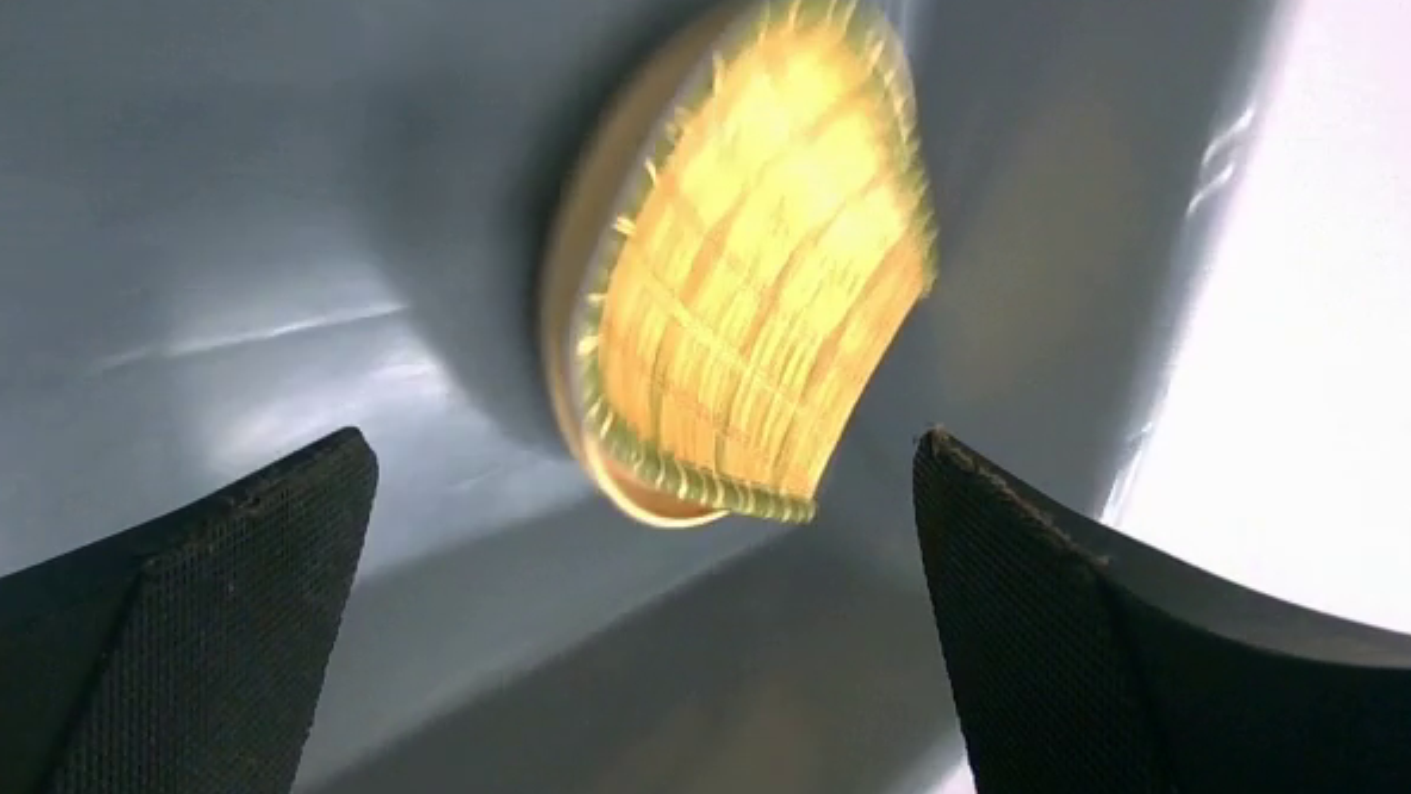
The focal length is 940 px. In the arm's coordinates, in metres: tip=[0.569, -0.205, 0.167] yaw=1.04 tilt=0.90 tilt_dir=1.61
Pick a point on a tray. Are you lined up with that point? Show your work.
Tray: pixel (751, 268)
Spot straight below the gripper: (245, 231)
Offset right in the picture ≈ 0.170 m
Offset up in the picture ≈ -0.050 m
Picture right, in the arm's axes = (cos(yaw), sin(yaw)) = (cos(1.04), sin(1.04)) = (0.506, 0.862)
Picture up, in the arm's axes = (-sin(yaw), cos(yaw)) = (-0.862, 0.506)
Move = offset right × picture right + offset up × picture up = 0.170 × (0.506, 0.862) + (-0.050) × (-0.862, 0.506) = (0.129, 0.121) m
New position = tip + move = (0.569, -0.205) + (0.129, 0.121) = (0.698, -0.084) m
Distance to move = √(0.129² + 0.121²) = 0.177 m
Lined up (within 0.02 m)? 0.177 ≥ 0.02, so no
